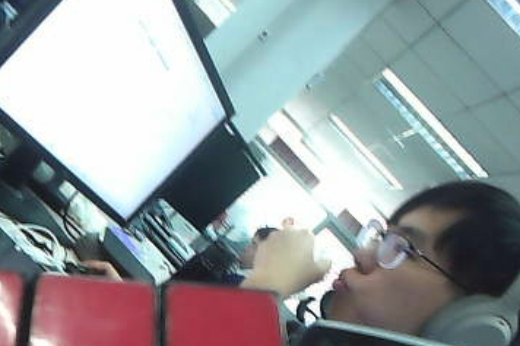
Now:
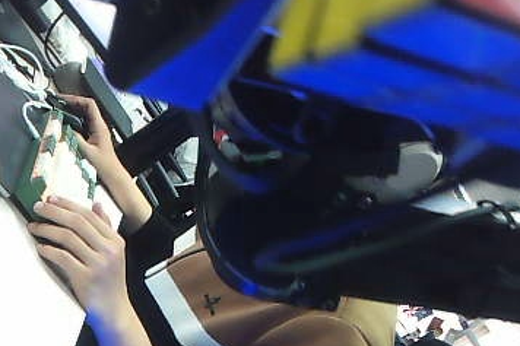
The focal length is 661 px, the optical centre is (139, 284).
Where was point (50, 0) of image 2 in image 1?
[65, 183]
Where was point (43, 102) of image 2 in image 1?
[61, 271]
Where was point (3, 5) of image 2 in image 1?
[22, 191]
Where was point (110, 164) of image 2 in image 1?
hidden
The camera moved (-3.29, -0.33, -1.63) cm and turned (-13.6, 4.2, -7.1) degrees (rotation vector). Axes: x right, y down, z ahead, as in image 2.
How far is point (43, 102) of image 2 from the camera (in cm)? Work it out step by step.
In image 1: (61, 271)
Lens distortion: small
Corrected for the turn = (61, 271) rotated by (13.6, -4.2, 7.1) degrees = (20, 96)
Parallax in x = 20 - 43 = -23 px
Pixels from centre = 20 - 139 = -119 px
Depth = (focal length * move right - pixels from centre * move ahead) / parallax = (661 * (-3.29) - (-119) * (-1.63)) / (-23) = (-2174.69 - 193.97) / (-23) = -2368.66 / (-23) = 103.0 cm
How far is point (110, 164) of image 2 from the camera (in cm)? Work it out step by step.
In image 1: hidden, so can't triangulate
Depth by eye ≈ 111.8 cm
